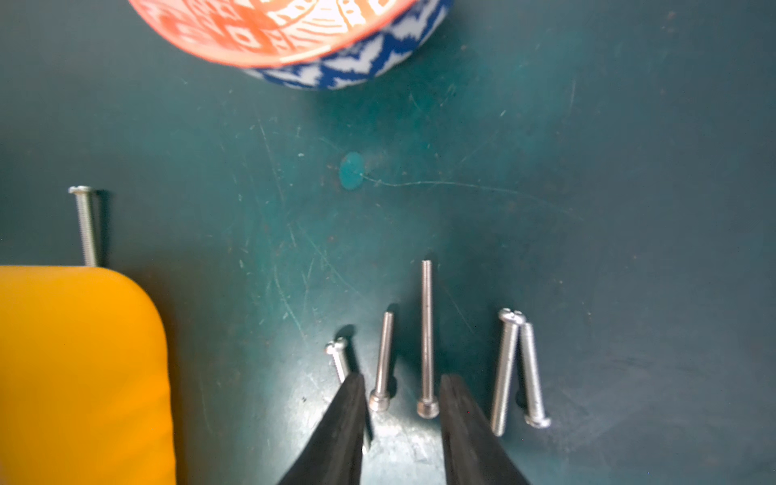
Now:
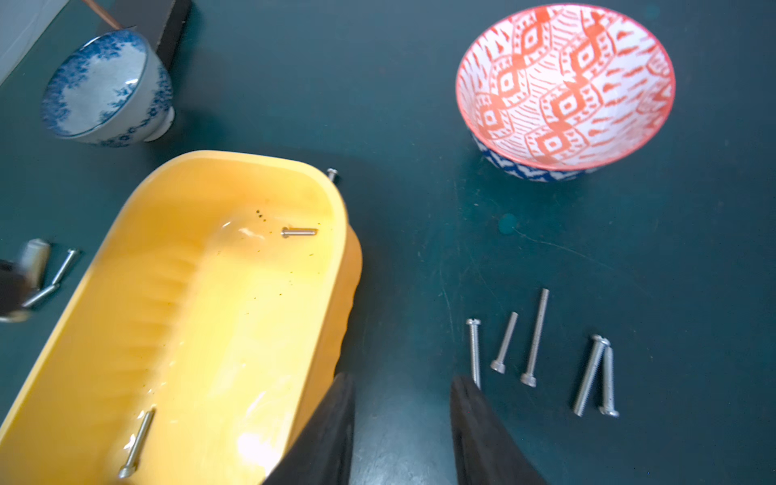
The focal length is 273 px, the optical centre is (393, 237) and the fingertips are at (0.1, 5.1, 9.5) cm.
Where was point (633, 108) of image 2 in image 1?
out of view
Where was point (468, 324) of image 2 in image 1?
[330, 353]
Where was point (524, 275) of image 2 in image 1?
[392, 246]
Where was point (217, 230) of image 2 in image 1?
out of view
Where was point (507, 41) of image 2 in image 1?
out of view
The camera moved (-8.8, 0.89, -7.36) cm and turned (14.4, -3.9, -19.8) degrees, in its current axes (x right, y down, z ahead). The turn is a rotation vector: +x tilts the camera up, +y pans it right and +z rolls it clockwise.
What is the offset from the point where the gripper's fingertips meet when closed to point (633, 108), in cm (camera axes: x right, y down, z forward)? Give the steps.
In image 1: out of view, so can't triangulate
Estimated depth: about 16.6 cm
Right of the camera: about 14.6 cm
Down from the camera: about -7.4 cm
From the fingertips = (right, down, depth) - fingertips = (14.6, -7.4, 16.6) - (0.1, 5.1, 9.5) = (14.5, -12.5, 7.1) cm
Between the fingers? no
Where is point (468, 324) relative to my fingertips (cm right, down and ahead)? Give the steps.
In image 1: (330, 353)
Lens distortion: small
Corrected for the turn = (330, 353) rotated by (-14.4, 3.9, 19.8) degrees = (289, 410)
Disparity in x = 289 - 468 = -179 px
Pixels from centre = 289 - 393 = -104 px
Depth = (focal length * move right - pixels from centre * move ahead) / disparity = (273 * (-8.8) - (-104) * (-7.36)) / (-179) = (-2402.4 - 765.44) / (-179) = -3167.84 / (-179) = 17.7 cm
Right of the camera: about 4.8 cm
Down from the camera: about 5.3 cm
From the fingertips = (right, down, depth) - fingertips = (4.8, 5.3, 17.7) - (0.1, 5.1, 9.5) = (4.7, 0.2, 8.2) cm
Between the fingers? no
